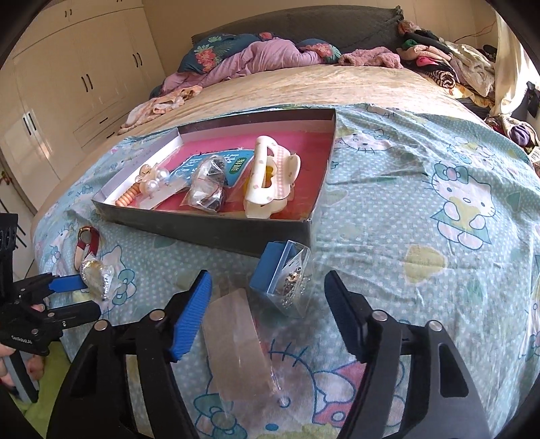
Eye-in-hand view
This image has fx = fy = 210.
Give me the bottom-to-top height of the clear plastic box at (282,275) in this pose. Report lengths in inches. about 1.5in
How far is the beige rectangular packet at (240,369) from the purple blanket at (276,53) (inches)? about 61.3in
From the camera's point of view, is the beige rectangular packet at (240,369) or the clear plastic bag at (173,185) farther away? the clear plastic bag
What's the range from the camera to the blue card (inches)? about 9.9in
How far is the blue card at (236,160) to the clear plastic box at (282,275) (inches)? about 7.5in
